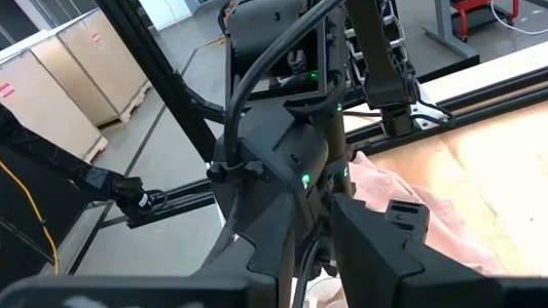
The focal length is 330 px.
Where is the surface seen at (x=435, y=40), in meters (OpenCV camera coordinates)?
(1.269, -0.894, 2.571)

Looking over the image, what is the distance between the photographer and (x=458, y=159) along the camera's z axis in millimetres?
562

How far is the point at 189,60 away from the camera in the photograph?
474.4 centimetres

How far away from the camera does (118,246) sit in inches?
85.25

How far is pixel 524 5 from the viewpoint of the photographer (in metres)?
2.479

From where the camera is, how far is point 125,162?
121.34 inches

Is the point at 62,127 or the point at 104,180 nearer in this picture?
the point at 104,180

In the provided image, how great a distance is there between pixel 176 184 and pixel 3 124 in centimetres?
190.9

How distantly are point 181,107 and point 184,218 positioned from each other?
1667 millimetres

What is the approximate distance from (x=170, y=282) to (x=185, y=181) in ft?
8.163

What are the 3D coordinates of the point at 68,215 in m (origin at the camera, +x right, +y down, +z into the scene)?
(-1.546, 0.459, 2.512)

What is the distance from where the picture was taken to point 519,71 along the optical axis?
0.665 metres

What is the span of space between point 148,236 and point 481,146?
2014mm

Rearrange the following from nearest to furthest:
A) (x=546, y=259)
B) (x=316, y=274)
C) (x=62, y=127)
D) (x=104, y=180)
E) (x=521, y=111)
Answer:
(x=316, y=274) → (x=546, y=259) → (x=521, y=111) → (x=104, y=180) → (x=62, y=127)

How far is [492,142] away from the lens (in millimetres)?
560

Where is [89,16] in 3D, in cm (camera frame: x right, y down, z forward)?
(-200.6, -149.6, 361.8)

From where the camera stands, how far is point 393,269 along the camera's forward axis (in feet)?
0.199

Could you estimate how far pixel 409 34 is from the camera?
2812mm

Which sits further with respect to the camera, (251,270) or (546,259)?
(546,259)

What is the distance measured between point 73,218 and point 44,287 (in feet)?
9.739

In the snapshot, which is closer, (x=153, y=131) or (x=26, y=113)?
(x=26, y=113)

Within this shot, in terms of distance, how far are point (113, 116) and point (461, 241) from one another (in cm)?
389.5

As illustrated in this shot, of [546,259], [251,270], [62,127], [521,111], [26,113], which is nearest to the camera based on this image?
[251,270]
